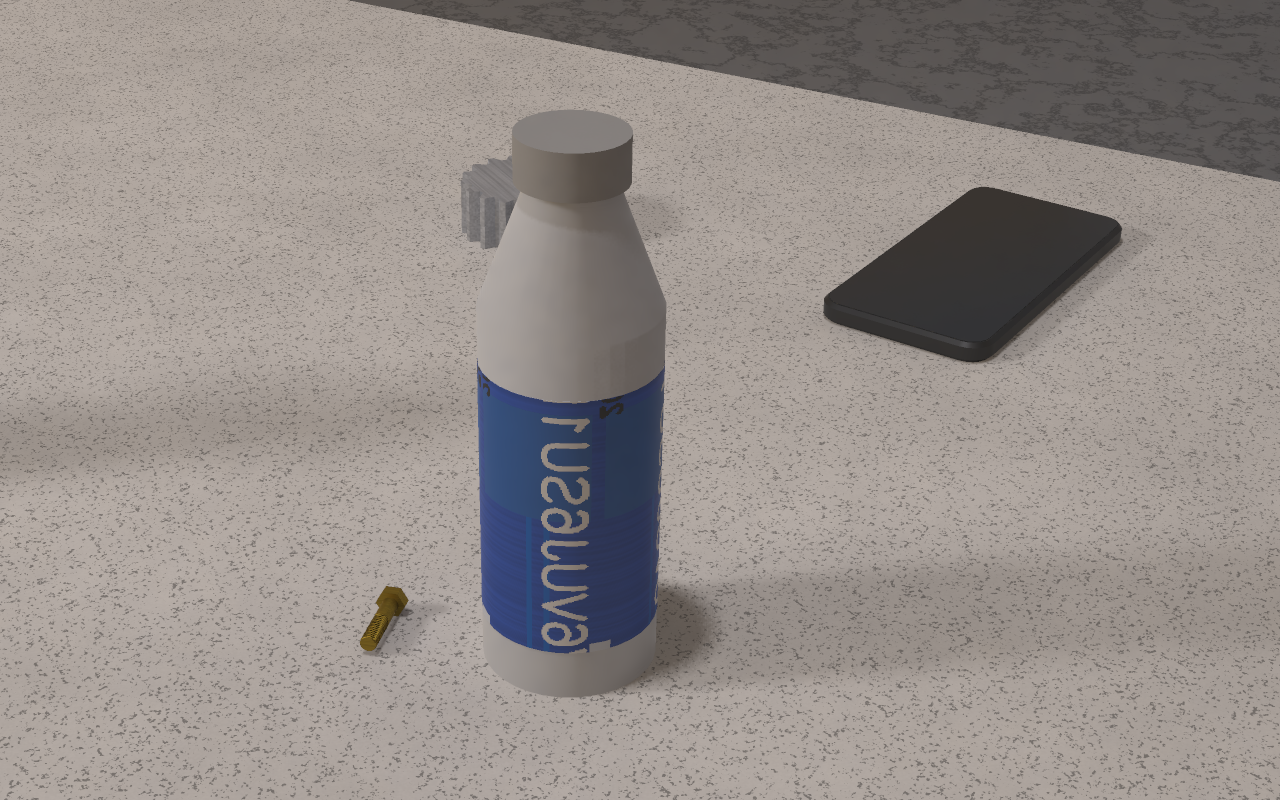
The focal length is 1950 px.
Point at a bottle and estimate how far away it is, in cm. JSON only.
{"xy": [570, 417], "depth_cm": 49.4}
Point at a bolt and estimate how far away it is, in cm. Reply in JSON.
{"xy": [383, 616], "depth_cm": 55.8}
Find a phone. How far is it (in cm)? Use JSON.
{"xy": [973, 273], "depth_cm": 76.5}
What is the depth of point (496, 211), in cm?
78.9
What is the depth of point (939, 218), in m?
0.81
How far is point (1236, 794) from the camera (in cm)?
50.7
